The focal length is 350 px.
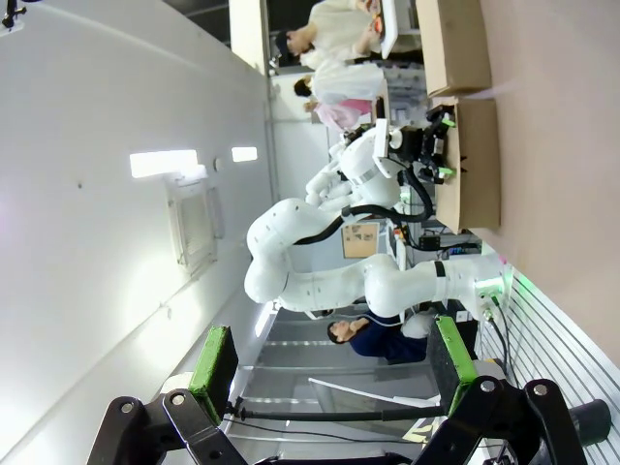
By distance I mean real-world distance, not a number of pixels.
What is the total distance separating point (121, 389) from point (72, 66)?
2015 millimetres

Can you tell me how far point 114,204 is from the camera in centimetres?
203.8

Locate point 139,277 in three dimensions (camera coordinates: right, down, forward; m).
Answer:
(-1.181, 0.257, 2.265)

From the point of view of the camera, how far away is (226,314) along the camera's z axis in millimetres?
3654

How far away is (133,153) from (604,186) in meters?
2.565

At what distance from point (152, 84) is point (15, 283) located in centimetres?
188.6

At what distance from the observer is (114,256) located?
2.010 meters

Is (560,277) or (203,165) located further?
(203,165)

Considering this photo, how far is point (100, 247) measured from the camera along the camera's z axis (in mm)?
1883

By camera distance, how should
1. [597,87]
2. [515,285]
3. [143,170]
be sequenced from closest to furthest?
[597,87], [515,285], [143,170]

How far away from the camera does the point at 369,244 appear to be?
11.878ft

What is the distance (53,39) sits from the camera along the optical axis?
4.489 feet

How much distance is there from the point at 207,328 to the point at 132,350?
116.6cm

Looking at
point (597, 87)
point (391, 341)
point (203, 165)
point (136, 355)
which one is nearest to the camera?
point (597, 87)

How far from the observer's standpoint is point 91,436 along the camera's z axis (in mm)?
1527

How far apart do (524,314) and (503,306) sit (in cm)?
10.6

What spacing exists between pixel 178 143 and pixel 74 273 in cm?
161.4

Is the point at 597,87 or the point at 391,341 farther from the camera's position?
the point at 391,341

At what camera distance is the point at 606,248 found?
0.947 ft

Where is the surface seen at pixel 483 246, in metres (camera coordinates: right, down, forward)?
(0.540, 0.018, 1.003)

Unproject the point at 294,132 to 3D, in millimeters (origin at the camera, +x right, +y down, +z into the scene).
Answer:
(-243, -1841, 5811)

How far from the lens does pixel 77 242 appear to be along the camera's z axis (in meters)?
1.690

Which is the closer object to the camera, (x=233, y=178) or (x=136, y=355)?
(x=136, y=355)
